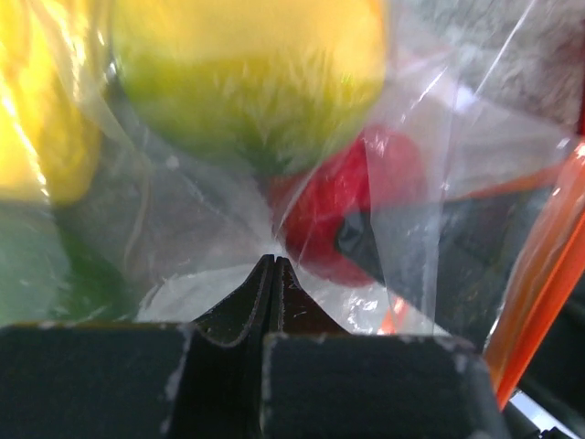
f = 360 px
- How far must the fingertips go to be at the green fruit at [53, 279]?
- 0.09 m
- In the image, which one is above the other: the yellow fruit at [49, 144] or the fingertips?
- the yellow fruit at [49, 144]
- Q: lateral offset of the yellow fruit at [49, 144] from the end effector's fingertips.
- 0.07 m to the left
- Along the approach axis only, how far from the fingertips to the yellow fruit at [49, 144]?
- 0.01 m
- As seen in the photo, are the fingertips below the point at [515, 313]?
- no
